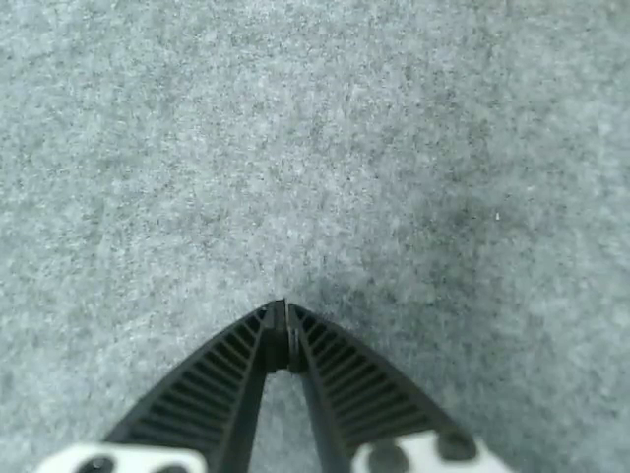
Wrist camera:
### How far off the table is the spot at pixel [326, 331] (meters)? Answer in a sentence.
It's 0.042 meters up.

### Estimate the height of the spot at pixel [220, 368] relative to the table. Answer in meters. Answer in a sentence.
It's 0.054 meters up.

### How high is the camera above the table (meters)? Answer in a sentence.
The camera is at 0.158 meters.

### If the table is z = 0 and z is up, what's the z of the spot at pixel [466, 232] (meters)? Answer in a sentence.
It's 0.000 meters up.

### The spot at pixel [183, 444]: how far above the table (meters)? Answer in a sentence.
It's 0.075 meters up.

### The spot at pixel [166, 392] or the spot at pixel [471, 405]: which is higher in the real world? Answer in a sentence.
The spot at pixel [166, 392] is higher.

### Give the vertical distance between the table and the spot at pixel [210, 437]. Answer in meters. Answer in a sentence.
Its height is 0.072 meters.

